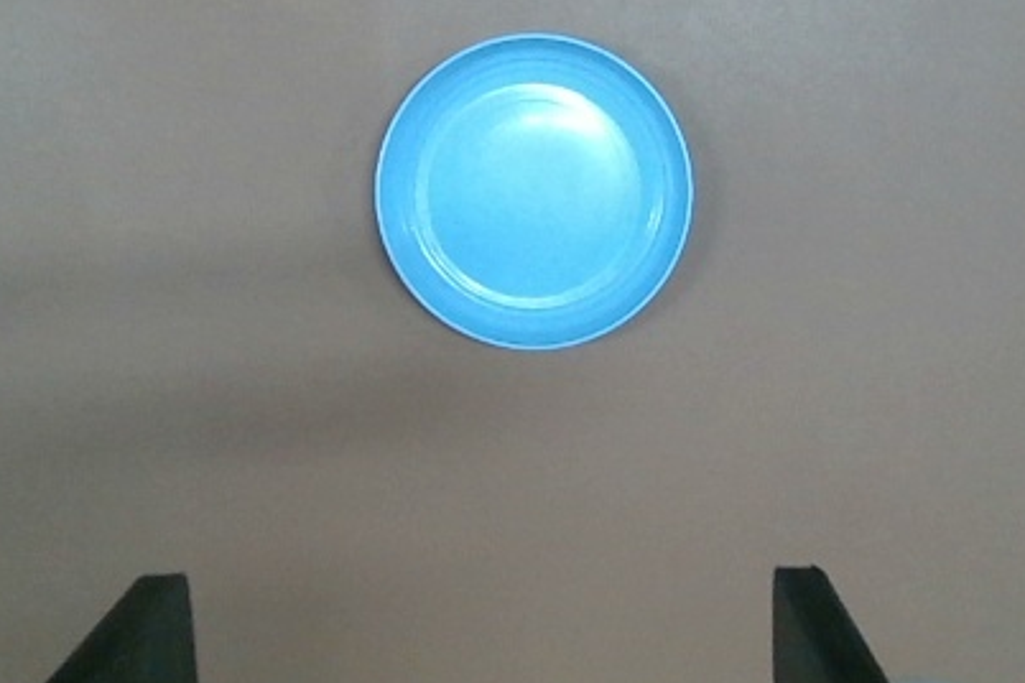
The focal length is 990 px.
the blue plate located at (x=534, y=161) width across - 0.198 m
